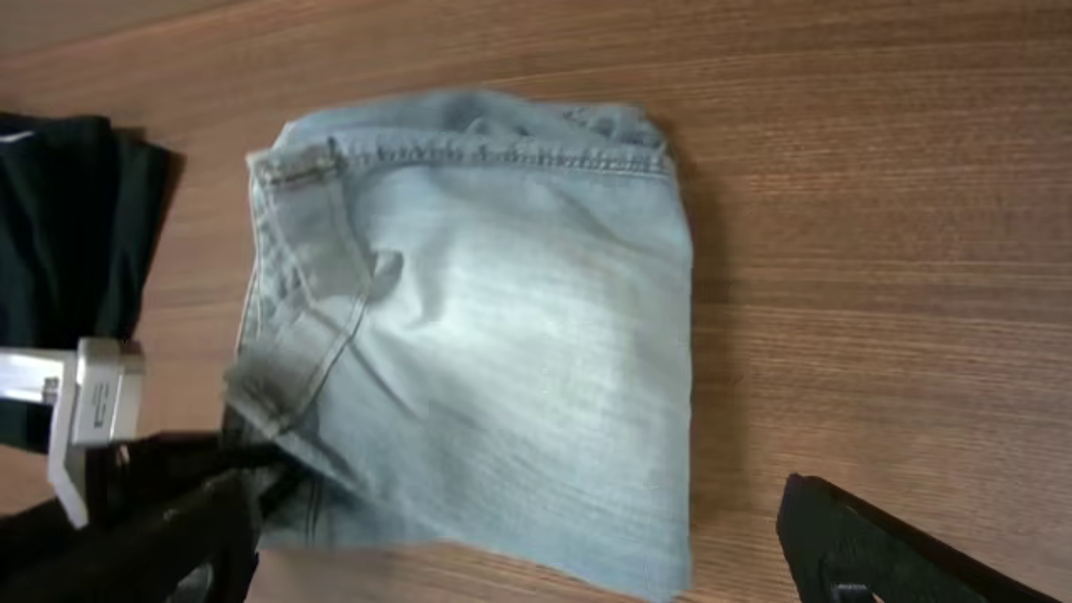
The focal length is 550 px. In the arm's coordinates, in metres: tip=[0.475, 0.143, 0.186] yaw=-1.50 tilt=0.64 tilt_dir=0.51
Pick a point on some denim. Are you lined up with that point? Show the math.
Denim: pixel (463, 367)
Spot straight below the gripper: (642, 425)
Offset right in the image ≈ -0.091 m
Offset up in the image ≈ 0.027 m
Image right, in the arm's axes = (cos(yaw), sin(yaw)) = (cos(-1.50), sin(-1.50)) = (0.071, -0.997)
Image up, in the arm's axes = (-sin(yaw), cos(yaw)) = (0.997, 0.071)
Move = offset right · image right + offset up · image up = -0.091 · (0.071, -0.997) + 0.027 · (0.997, 0.071) = (0.020, 0.093) m
Target = tip + move = (0.475, 0.143) + (0.020, 0.093) = (0.495, 0.236) m
Length of the move = √(0.020² + 0.093²) = 0.095 m
Lined up (within 0.02 m)? 0.095 ≥ 0.02, so no
